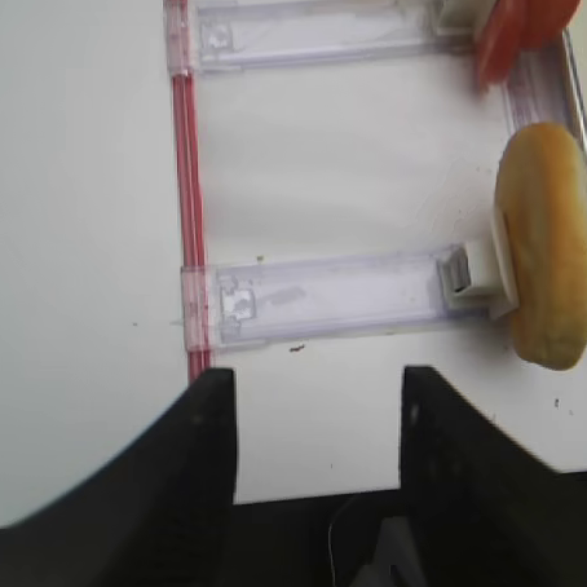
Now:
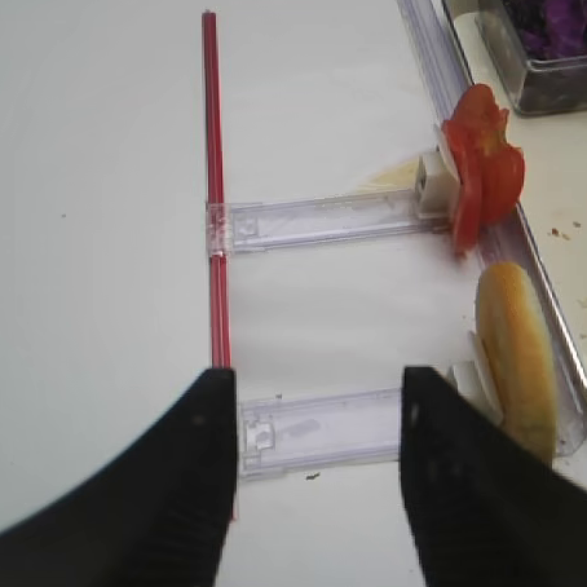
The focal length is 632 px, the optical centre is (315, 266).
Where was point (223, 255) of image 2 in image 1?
[188, 74]
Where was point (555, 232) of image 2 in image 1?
out of view
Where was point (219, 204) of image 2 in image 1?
[181, 2]
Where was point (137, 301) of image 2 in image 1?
[85, 133]
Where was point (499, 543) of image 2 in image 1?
on the gripper
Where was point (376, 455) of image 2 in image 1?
[370, 328]
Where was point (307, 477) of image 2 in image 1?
[291, 349]
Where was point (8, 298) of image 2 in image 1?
out of view
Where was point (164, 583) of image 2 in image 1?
on the gripper
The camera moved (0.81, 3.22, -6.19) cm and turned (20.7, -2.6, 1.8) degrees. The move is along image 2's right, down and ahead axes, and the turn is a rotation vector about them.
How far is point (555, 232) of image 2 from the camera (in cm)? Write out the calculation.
Match in image 1: out of view, so can't triangulate
Depth by eye ≈ 39.2 cm
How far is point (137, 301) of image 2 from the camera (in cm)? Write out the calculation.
Match in image 1: (85, 133)
Lens distortion: small
With the camera's turn undone = (85, 133) rotated by (-20.7, 2.6, -1.8) degrees = (118, 371)
Parallax in y = 371 − 301 = 70 px
Pixels from centre = 371 − 266 = 105 px
Depth = (focal length × move down − pixels from centre × move ahead) ÷ parallax = (632 × 3.22 − 105 × (-6.19)) ÷ 70 = (2035.04 − (-649.95)) ÷ 70 = 2684.99 ÷ 70 = 38.4 cm
